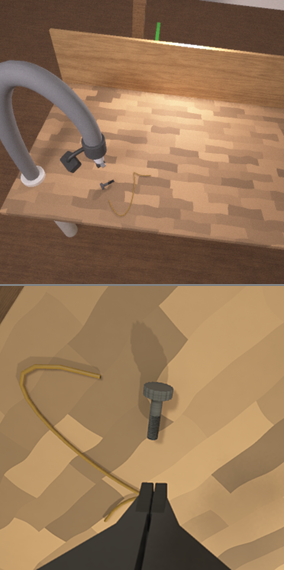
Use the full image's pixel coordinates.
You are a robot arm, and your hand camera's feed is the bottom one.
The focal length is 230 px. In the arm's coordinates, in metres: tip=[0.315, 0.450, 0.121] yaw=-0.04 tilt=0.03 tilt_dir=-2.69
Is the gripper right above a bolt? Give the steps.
Bolt: pixel (157, 395)
Spot straight below the gripper: (173, 394)
Gap right in the picture ≈ -0.013 m
Gap up in the picture ≈ 0.007 m
Picture right, in the arm's axes = (cos(yaw), sin(yaw)) = (cos(-0.04), sin(-0.04)) = (0.999, -0.040)
Picture up, in the arm's axes = (-sin(yaw), cos(yaw)) = (0.040, 0.999)
Move = gap right * picture right + gap up * picture up = -0.013 * (0.999, -0.040) + 0.007 * (0.040, 0.999) = (-0.013, 0.008) m
New position = tip + move = (0.315, 0.450) + (-0.013, 0.008) = (0.302, 0.458) m
Distance to move = sqrt((-0.013)^2 + 0.008^2) = 0.015 m
Lined up (within 0.02 m)? 0.015 < 0.02, so yes
